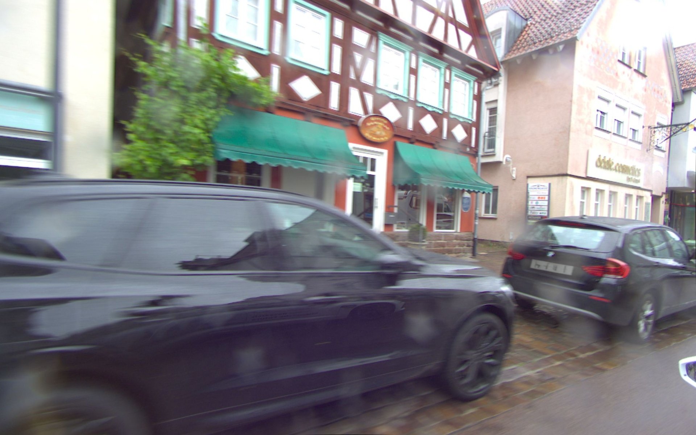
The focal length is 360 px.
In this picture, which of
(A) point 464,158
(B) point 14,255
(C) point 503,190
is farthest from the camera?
(C) point 503,190

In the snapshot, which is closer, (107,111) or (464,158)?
(107,111)

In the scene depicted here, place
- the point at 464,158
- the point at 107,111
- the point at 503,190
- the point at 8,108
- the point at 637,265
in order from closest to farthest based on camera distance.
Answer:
the point at 637,265 < the point at 8,108 < the point at 107,111 < the point at 464,158 < the point at 503,190

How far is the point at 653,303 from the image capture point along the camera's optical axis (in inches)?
191

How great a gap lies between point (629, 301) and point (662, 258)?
52.3 inches

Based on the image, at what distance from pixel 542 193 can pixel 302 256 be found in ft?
43.5

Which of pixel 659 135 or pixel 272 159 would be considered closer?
pixel 272 159

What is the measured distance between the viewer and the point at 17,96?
5.57m

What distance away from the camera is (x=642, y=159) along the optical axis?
53.8ft

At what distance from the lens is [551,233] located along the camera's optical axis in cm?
494

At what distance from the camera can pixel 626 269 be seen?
4.36m

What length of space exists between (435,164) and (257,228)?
8604mm

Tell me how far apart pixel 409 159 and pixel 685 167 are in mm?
17565

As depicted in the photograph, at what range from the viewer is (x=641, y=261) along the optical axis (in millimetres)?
4503

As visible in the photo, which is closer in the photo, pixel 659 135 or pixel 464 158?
pixel 464 158

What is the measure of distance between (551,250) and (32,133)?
8177 millimetres

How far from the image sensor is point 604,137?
568 inches

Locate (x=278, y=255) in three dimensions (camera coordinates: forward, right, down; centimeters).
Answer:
(215, -43, 21)

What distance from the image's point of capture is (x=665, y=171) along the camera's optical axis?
18.3 m

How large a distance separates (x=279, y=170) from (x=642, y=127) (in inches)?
689

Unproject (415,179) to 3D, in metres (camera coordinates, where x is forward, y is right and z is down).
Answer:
(8.89, 1.62, -0.97)

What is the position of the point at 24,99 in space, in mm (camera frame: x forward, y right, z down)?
(5663, -5168, -1837)

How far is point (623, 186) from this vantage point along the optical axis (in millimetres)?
15538
